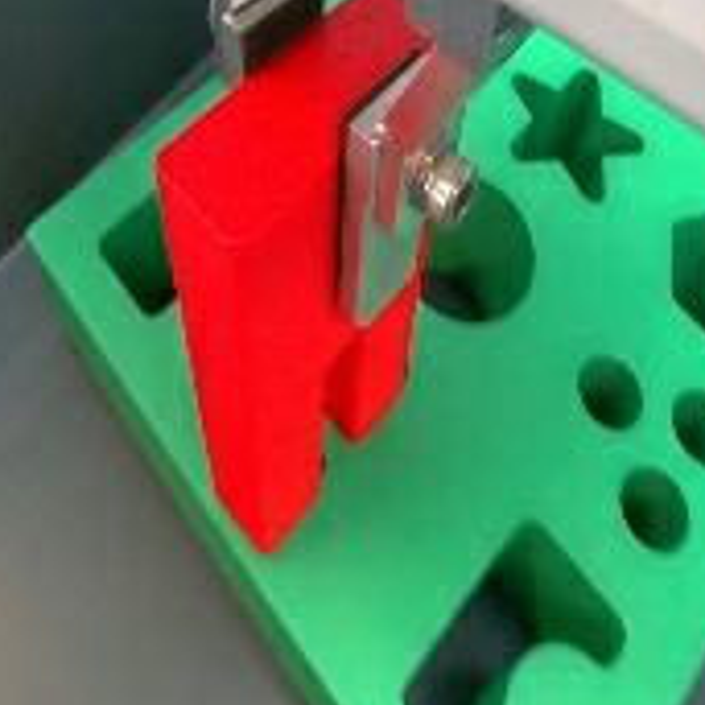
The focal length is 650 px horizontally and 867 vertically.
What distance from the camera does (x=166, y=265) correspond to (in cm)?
26.5

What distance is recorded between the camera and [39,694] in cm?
21.0

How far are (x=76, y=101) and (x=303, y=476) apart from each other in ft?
0.61

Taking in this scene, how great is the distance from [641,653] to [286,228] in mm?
147

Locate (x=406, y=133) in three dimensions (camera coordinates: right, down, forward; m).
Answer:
(0.009, -0.030, 0.117)

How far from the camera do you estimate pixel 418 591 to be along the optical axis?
0.19 m

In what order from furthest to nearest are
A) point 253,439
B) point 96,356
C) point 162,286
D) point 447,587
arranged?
point 162,286, point 96,356, point 447,587, point 253,439

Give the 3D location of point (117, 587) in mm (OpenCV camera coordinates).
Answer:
(-86, 64, 227)

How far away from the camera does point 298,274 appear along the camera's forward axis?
0.424 feet

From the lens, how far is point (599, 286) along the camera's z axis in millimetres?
242

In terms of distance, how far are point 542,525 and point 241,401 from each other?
10.8cm

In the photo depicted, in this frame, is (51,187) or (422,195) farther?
(51,187)

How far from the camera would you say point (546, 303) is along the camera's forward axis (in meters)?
0.24

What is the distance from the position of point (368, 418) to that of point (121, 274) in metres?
0.11

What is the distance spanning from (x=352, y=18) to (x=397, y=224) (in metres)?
0.04

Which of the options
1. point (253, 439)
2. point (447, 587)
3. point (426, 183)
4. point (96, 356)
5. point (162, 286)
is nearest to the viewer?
point (426, 183)

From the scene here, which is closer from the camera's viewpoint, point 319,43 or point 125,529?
point 319,43

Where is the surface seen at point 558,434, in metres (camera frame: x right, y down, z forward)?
(0.067, 0.020, 0.217)

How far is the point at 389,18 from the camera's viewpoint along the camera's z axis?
137mm

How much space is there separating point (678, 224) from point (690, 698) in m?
0.13

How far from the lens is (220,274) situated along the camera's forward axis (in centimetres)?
11.9

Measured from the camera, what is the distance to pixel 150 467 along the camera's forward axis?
0.25 metres

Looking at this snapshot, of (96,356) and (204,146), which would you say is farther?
(96,356)
